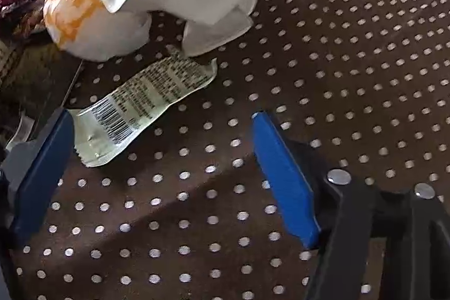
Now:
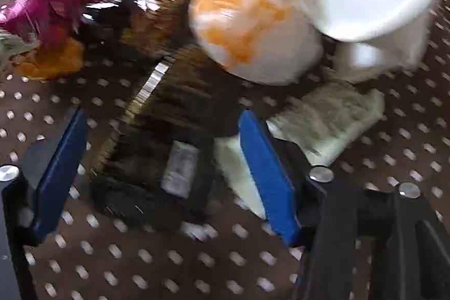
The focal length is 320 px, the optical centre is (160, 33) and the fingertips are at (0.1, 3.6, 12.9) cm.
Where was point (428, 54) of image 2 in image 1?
[289, 21]
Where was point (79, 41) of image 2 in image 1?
[0, 39]
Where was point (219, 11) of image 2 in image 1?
[53, 0]
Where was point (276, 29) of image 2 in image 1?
[98, 14]
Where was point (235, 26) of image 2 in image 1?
[62, 11]
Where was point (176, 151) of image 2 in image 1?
[21, 123]
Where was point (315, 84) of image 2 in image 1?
[155, 60]
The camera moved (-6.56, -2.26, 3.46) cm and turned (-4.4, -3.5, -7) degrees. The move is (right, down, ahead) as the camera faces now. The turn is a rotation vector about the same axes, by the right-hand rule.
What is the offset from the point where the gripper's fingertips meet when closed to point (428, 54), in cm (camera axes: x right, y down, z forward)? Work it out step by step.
Match in image 1: (289, 21)
Lens distortion: too large to triangulate
Depth ≈ 13.5 cm
Right of the camera ≈ 15.4 cm
Down from the camera ≈ 1.2 cm
From the fingertips = (right, down, depth) − fingertips = (15.4, 1.2, 13.5) − (0.1, 3.6, 12.9) = (15.3, -2.4, 0.6) cm
Between the fingers? no
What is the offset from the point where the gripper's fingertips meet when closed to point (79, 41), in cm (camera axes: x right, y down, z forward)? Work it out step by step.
Match in image 1: (0, 39)
Lens distortion: too large to triangulate
Depth ≈ 17.1 cm
Right of the camera ≈ -4.5 cm
Down from the camera ≈ 0.4 cm
From the fingertips = (right, down, depth) − fingertips = (-4.5, 0.4, 17.1) − (0.1, 3.6, 12.9) = (-4.6, -3.2, 4.2) cm
Between the fingers? no
